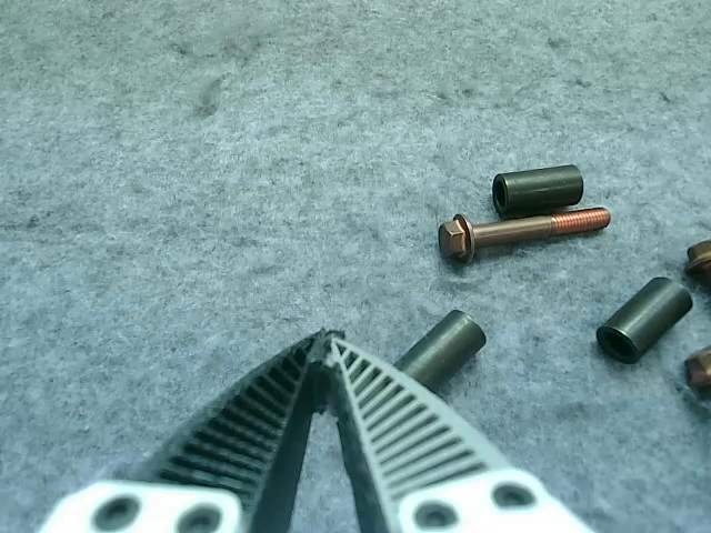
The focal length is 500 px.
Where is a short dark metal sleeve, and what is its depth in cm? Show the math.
Pixel: (444, 347)
Endpoints: (426, 334), (457, 368)
Apparent size = √((457 - 426)² + (368 - 334)²) = 46 px
Actual size ≈ 1.6 cm
Depth = focal length × actual size / apparent size = 500 × 1.6 / 46 = 17.4 cm
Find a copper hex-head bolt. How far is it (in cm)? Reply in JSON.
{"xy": [522, 228], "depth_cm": 21.1}
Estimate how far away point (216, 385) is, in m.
0.190
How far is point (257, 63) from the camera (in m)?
0.265
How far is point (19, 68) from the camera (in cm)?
26.5
